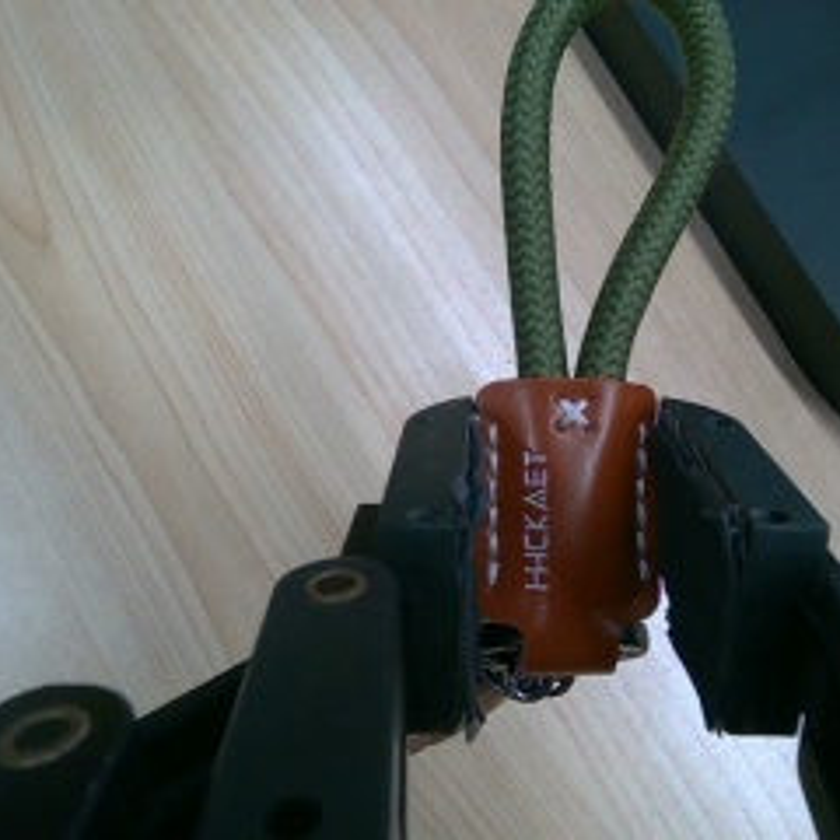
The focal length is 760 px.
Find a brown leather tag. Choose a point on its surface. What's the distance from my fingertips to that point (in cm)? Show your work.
Where the fingertips would meet: pixel (562, 463), depth ≈ 11.2 cm
Brown leather tag: pixel (561, 547), depth ≈ 9.2 cm
Forward = object depth − fingertip depth = 9.2 − 11.2 = -2.0 cm
Right of the fingertips ≈ -0.2 cm
Down from the fingertips ≈ 0.9 cm
Distance = √(forward² + right² + down²) = √((-2.0)² + (-0.2)² + 0.9²) = 2.2 cm
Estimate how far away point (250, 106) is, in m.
0.240
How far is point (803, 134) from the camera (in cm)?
25.9
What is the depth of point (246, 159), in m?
0.236
